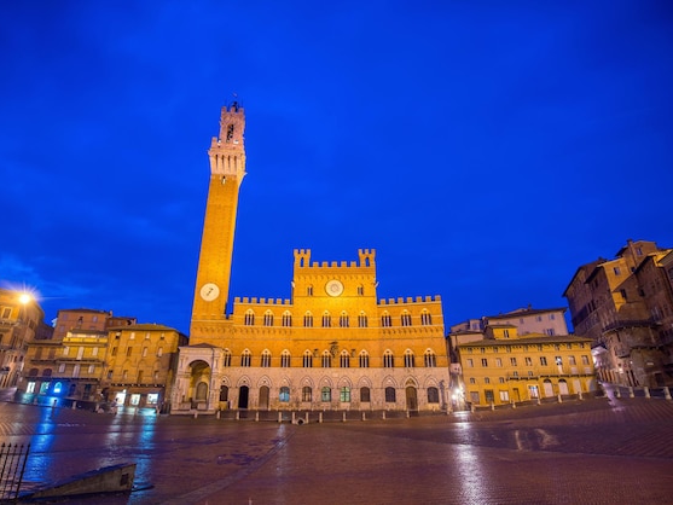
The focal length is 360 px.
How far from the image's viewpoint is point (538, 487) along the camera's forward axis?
8.77 meters

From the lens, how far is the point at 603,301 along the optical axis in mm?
47155

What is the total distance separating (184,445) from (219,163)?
42047 mm

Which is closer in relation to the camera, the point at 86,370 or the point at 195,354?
the point at 195,354

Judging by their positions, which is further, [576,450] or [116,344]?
[116,344]

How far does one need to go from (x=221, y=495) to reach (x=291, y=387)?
35421 millimetres

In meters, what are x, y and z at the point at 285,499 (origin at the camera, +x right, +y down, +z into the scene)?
(-1.18, 5.68, 8.13)

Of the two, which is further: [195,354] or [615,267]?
[615,267]

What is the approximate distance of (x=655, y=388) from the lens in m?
35.8

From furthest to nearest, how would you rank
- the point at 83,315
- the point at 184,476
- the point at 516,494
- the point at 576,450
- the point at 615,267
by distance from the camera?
the point at 83,315 → the point at 615,267 → the point at 576,450 → the point at 184,476 → the point at 516,494

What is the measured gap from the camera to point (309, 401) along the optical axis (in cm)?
4184

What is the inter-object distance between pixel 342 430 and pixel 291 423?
275 inches

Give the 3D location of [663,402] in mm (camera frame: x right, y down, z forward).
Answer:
(20849, 9622, 23320)

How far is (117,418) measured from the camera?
27154mm

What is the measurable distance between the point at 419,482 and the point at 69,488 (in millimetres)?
8195

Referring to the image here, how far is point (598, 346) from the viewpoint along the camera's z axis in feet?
162

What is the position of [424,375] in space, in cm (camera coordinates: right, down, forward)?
(1030, 1445, 4210)

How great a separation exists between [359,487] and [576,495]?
4927mm

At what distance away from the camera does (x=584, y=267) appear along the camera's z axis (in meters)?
54.5

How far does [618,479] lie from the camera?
9.28 metres

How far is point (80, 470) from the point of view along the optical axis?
32.7ft

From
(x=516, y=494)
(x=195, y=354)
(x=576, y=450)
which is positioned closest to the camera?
(x=516, y=494)

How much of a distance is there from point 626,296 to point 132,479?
52.6 metres
